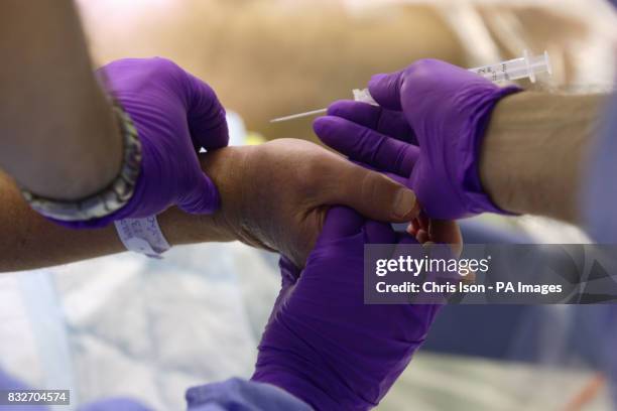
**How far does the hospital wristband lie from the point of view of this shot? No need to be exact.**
49 cm

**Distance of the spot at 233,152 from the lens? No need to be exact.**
49 cm

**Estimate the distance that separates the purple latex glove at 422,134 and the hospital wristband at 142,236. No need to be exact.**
16 cm

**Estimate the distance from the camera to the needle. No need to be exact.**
49 cm

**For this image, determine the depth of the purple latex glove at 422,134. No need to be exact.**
43 cm

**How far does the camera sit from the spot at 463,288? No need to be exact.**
44 cm

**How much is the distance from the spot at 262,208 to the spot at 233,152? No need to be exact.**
4 cm

